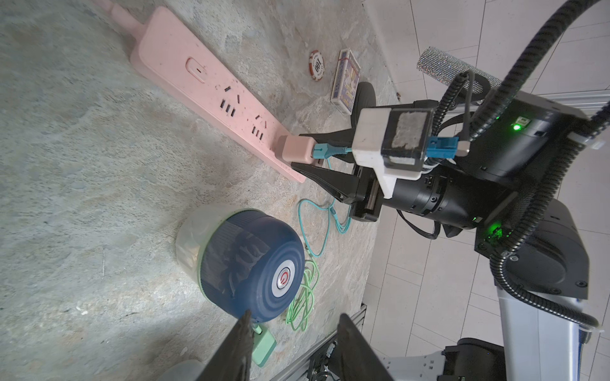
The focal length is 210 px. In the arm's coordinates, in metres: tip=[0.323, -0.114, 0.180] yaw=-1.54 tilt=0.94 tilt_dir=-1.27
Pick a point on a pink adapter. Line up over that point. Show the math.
Pink adapter: at (172, 58)
Where the gripper would land: (149, 231)
Gap right in the image ≈ 0.029 m
Gap up in the image ≈ 0.133 m
Image right, in the arm's axes = (cos(yaw), sin(yaw)) = (cos(-1.54), sin(-1.54)) = (0.031, -1.000)
Image up, in the arm's axes = (-sin(yaw), cos(yaw)) = (1.000, 0.031)
Move = gap right * image right + gap up * image up = 0.029 * (0.031, -1.000) + 0.133 * (1.000, 0.031) = (0.134, -0.025) m
New position = tip + move = (0.323, -0.114) + (0.134, -0.025) = (0.457, -0.139) m
Distance to move = sqrt(0.134^2 + (-0.025)^2) = 0.136 m
Already lined up (within 0.02 m)? 0.136 >= 0.02, so no
